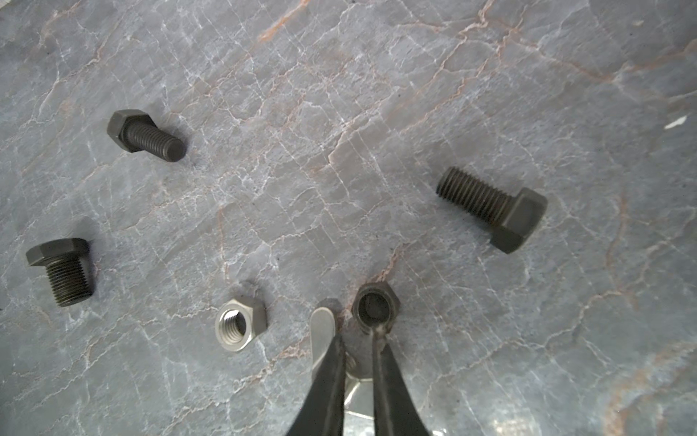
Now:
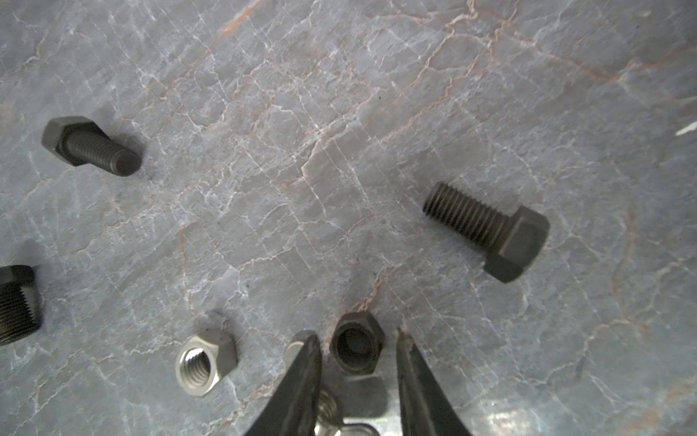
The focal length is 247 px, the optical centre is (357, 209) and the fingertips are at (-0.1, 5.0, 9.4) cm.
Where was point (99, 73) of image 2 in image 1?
[151, 73]
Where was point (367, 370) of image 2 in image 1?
[385, 331]
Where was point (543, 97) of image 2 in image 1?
[545, 95]
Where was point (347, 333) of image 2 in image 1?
[367, 298]
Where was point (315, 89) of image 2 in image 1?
[342, 88]
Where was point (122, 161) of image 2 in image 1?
[172, 148]
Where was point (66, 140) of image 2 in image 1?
[127, 129]
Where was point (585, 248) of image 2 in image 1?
[581, 228]
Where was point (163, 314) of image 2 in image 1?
[202, 283]
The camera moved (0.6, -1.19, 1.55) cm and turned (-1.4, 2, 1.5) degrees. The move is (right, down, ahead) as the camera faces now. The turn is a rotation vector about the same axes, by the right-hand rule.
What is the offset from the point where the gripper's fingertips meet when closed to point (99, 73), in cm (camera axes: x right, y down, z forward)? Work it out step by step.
Same point in image 1: (151, 73)
Lens distortion: small
Corrected for the turn = (151, 73) rotated by (1.4, -2, -1.5) degrees = (129, 66)
Shift in x = 129 − 99 = 30 px
Pixels from centre = 129 − 357 = -228 px
Depth = (focal length × move right − pixels from centre × move ahead) ÷ shift = (247 × 0.6 − (-228) × 1.55) ÷ 30 = (148.2 − (-353.4)) ÷ 30 = 501.6 ÷ 30 = 16.7 cm
Right of the camera ≈ -17.5 cm
Down from the camera ≈ -8.6 cm
Offset = (right, down, depth) − fingertips = (-17.5, -8.6, 16.7) − (-0.1, 5.0, 9.4) = (-17.4, -13.6, 7.3) cm
Between the fingers? no
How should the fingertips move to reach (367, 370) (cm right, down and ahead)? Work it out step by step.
Same point in image 1: (385, 331)
Lens distortion: small
Corrected for the turn = (385, 331) rotated by (1.4, -2, -1.5) degrees = (379, 323)
Shift in y = 323 − 370 = -47 px
Pixels from centre = 323 − 209 = 114 px
Depth = (focal length × move down − pixels from centre × move ahead) ÷ shift = (247 × (-1.19) − 114 × 1.55) ÷ (-47) = (-293.93 − 176.7) ÷ (-47) = -470.63 ÷ (-47) = 10.0 cm
Right of the camera ≈ 0.4 cm
Down from the camera ≈ 6.1 cm
Offset = (right, down, depth) − fingertips = (0.4, 6.1, 10.0) − (-0.1, 5.0, 9.4) = (0.5, 1.1, 0.6) cm
Between the fingers? maybe
